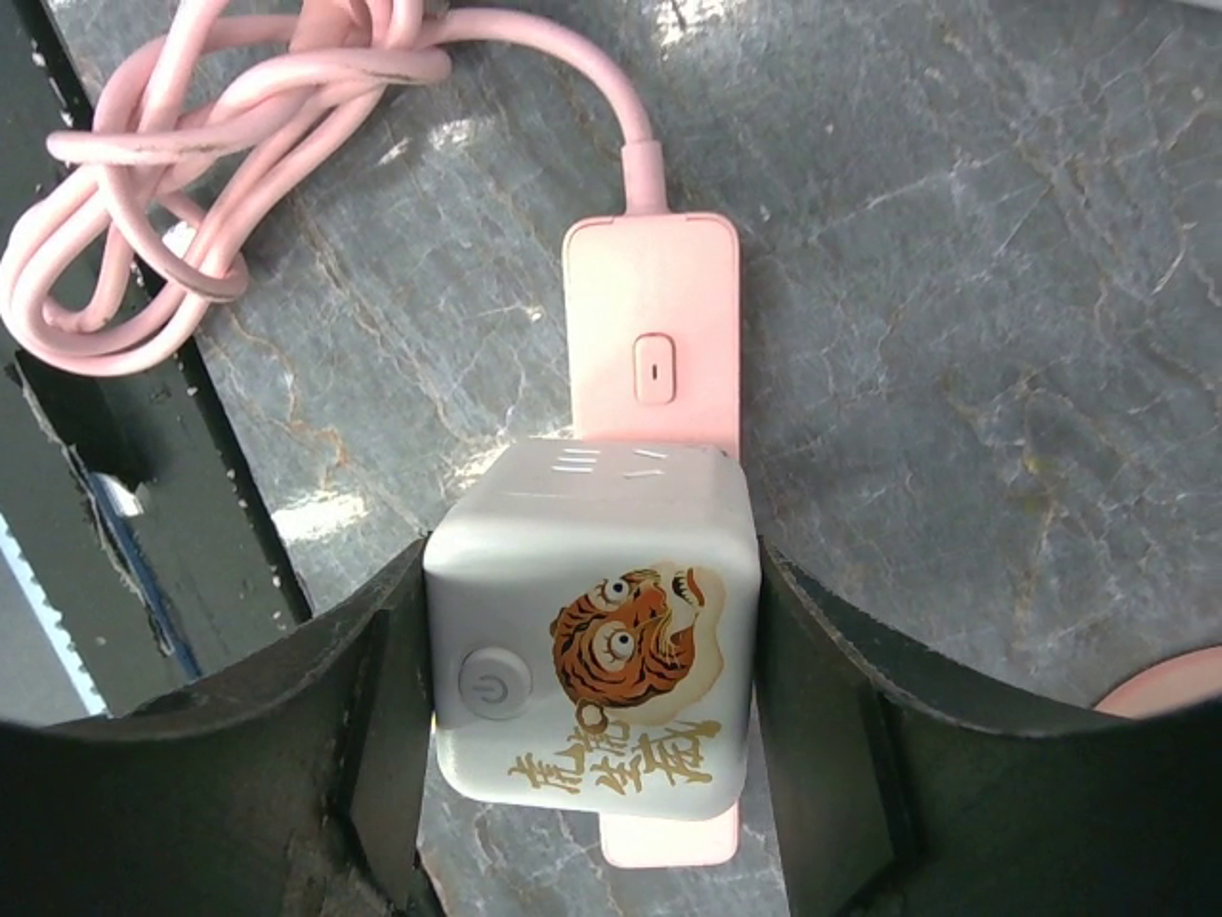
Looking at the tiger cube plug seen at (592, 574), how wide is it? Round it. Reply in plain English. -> The real-world width of the tiger cube plug seen at (592, 574) is close to 0.05 meters.
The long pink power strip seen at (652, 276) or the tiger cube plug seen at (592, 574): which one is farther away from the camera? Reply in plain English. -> Of the long pink power strip seen at (652, 276) and the tiger cube plug seen at (592, 574), the one sitting further away is the long pink power strip.
